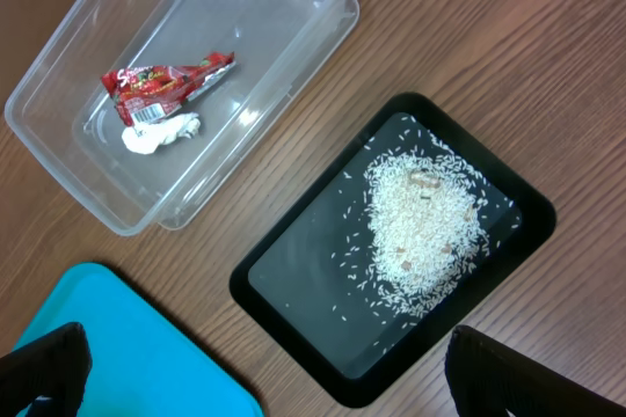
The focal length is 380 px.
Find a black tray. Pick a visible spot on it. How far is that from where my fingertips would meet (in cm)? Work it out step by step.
Where the fingertips would meet: at (264, 345), depth ~ 9.5 cm
Black tray: at (355, 353), depth ~ 40.6 cm
Ahead = object depth - fingertip depth = 40.6 - 9.5 = 31.1 cm
Right of the fingertips ~ 9.7 cm
Down from the fingertips ~ 12.4 cm
Distance = sqrt(ahead**2 + right**2 + down**2) = sqrt(31.1**2 + 9.7**2 + 12.4**2) = 34.9 cm
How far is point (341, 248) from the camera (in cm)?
40.4
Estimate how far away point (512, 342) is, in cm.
37.4
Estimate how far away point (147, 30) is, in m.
0.43
